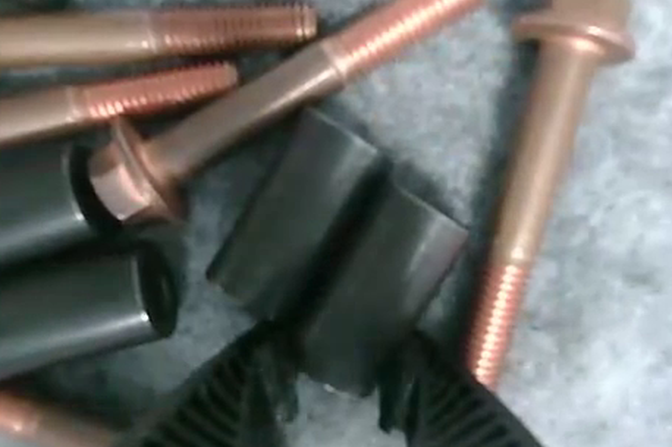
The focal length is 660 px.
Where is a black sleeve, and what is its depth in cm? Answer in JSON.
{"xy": [391, 271], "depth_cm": 11.6}
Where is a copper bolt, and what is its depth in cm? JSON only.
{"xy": [543, 161], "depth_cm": 11.8}
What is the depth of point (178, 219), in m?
0.126
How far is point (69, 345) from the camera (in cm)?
11.5
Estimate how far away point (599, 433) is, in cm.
13.2
